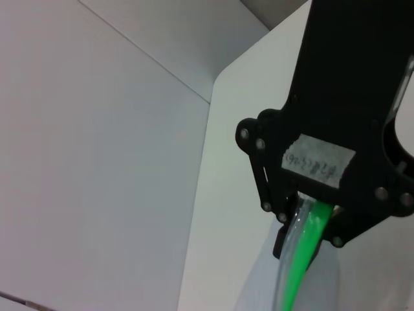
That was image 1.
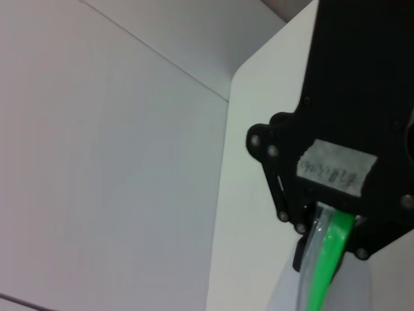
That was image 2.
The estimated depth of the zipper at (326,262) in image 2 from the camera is 0.114 m.
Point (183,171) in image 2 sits 0.506 m from the camera.
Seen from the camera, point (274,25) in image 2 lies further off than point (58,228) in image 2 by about 0.411 m.
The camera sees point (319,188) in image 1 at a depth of 0.127 m.
